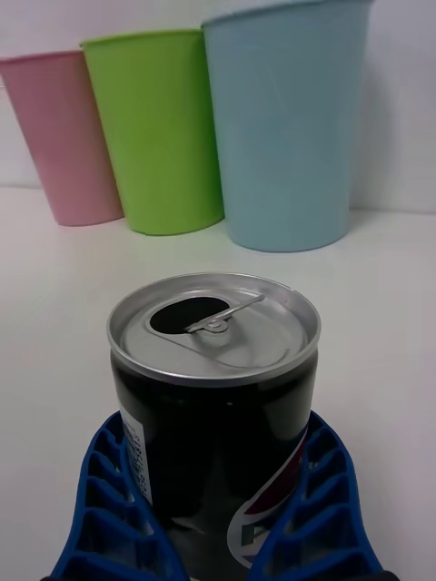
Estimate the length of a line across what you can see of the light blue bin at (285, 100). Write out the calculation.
Real size ≈ 13.9 cm
Edges: (215, 125), (353, 125)
Apparent size = 353 - 215 = 138 px
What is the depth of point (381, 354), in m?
0.246
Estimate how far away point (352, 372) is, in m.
0.235
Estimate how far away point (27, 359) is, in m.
0.281
